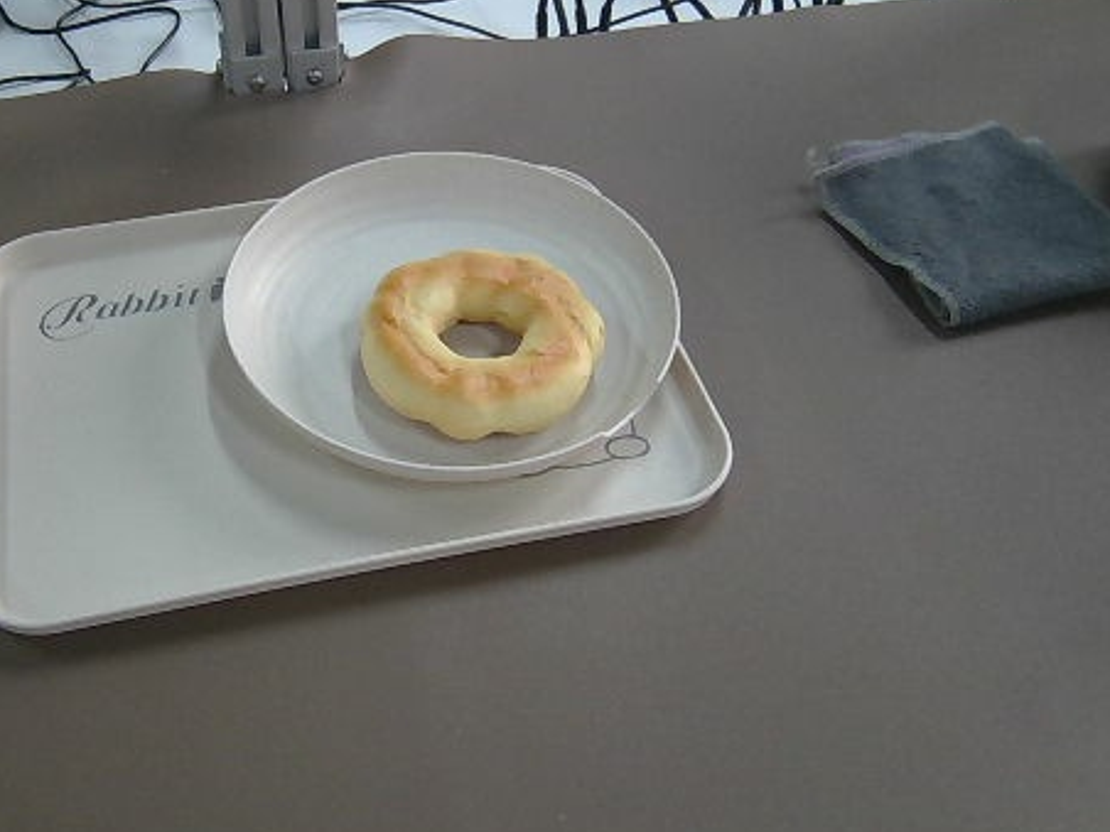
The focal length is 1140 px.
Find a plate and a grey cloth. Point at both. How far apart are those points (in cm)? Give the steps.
Plate: pixel (308, 266), depth ≈ 53.7 cm
Grey cloth: pixel (976, 212), depth ≈ 56.5 cm
Offset across the image ≈ 32.9 cm
Depth offset = 56.5 - 53.7 = 2.8 cm
Total distance = sqrt(offset across the image^2 + depth offset^2) = sqrt(32.9^2 + 2.8^2) = 33.0 cm
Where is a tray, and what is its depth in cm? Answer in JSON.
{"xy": [133, 482], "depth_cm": 46.4}
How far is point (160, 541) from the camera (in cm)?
44.5
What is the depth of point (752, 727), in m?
0.40
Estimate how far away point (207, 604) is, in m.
0.43
